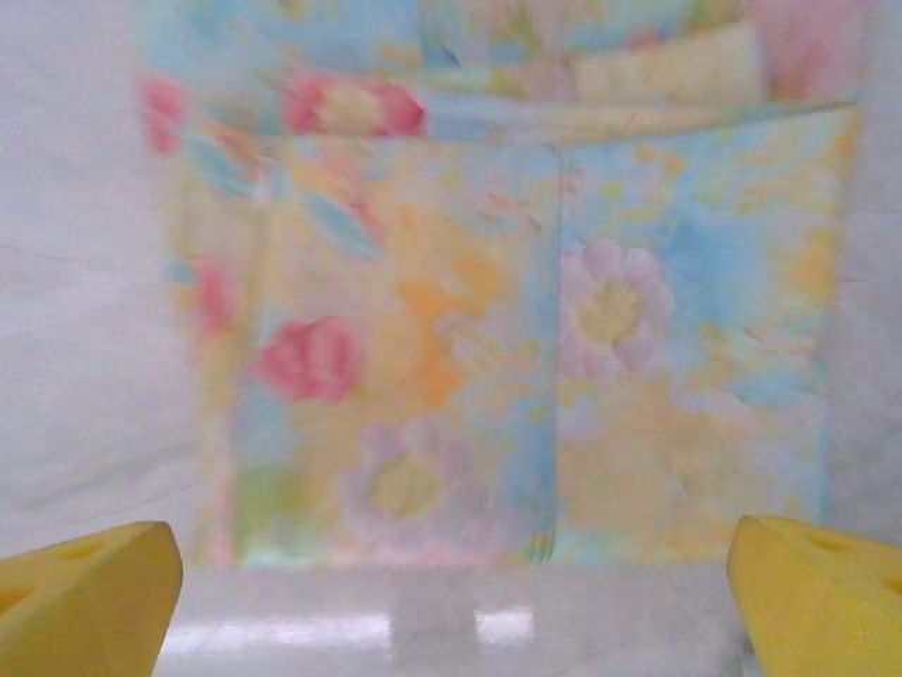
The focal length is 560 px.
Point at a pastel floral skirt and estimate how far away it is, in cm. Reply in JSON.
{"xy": [502, 261], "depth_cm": 20.1}
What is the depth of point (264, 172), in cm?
19.9
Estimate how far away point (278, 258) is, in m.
0.192
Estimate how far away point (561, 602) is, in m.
0.228
